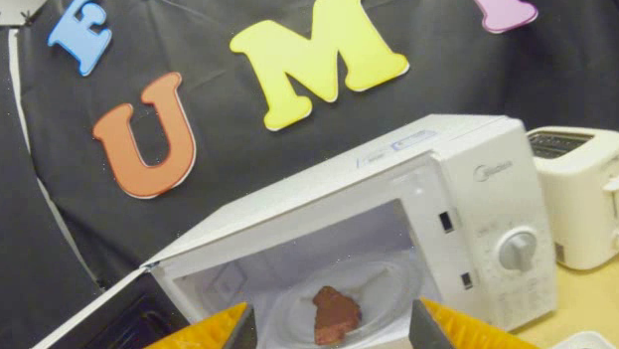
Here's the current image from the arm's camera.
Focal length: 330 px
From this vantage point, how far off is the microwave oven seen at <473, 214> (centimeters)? 23.7 cm
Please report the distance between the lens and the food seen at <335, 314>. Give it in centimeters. 39.7 cm
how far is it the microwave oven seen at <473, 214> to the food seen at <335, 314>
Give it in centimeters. 26.1 cm
